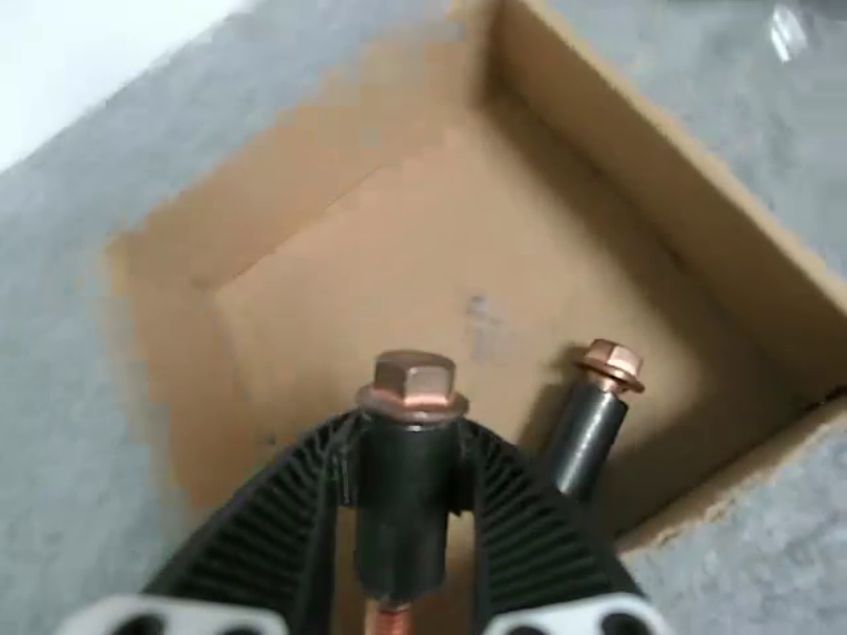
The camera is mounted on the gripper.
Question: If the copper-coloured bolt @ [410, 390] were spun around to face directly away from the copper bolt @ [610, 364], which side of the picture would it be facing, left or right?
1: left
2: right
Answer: 1

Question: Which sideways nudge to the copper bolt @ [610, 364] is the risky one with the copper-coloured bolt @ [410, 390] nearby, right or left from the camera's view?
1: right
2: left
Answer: 2

